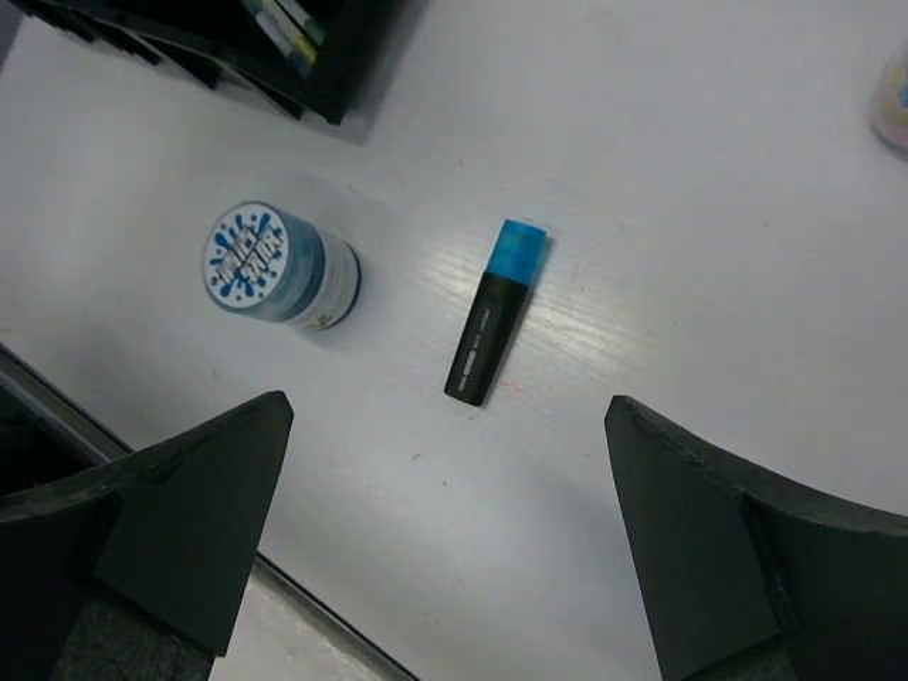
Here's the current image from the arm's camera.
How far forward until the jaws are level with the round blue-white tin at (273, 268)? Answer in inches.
5.3in more.
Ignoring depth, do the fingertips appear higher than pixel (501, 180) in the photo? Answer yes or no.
No.
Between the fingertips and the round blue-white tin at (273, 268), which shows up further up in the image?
The round blue-white tin at (273, 268) is further up in the image.
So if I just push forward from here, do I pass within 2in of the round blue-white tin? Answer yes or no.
no
